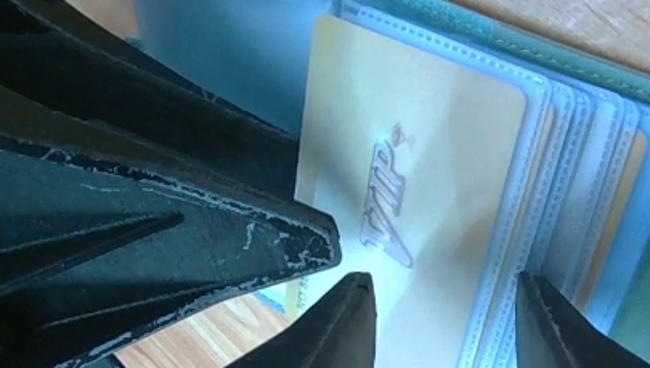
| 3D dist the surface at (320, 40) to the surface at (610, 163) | 7.0 cm |
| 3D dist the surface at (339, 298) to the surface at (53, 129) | 6.2 cm |
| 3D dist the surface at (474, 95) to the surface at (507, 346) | 5.8 cm |
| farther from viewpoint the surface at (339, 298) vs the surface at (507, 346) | the surface at (507, 346) |
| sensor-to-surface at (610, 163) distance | 12.8 cm |
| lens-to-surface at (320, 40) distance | 16.0 cm |
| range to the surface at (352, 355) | 11.7 cm |
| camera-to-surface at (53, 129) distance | 13.8 cm |
